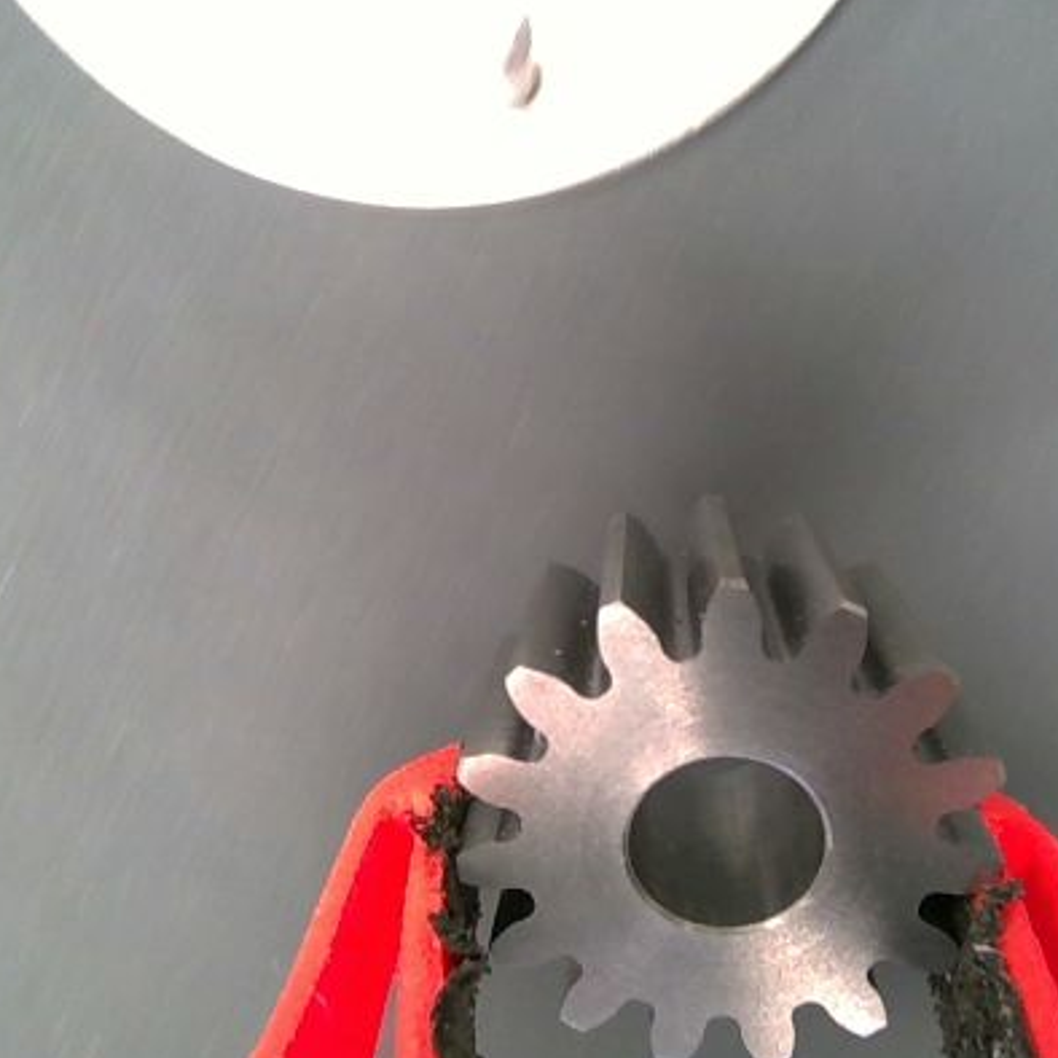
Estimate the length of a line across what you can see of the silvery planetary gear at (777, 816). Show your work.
Actual size ~ 3.7 cm
Endpoints: (506, 688), (940, 893)
Apparent size = sqrt((940 - 506)**2 + (893 - 688)**2) = 480 px
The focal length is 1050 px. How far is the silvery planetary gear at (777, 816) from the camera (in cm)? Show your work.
Depth = focal length * actual size / apparent size = 1050 * 3.7 / 480 = 8.1 cm
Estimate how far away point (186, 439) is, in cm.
15.0
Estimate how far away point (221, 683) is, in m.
0.156
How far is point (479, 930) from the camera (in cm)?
8.6
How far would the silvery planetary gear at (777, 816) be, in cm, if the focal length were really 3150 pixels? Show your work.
Depth = focal length * actual size / apparent size = 3150 * 3.7 / 480 = 24.3 cm
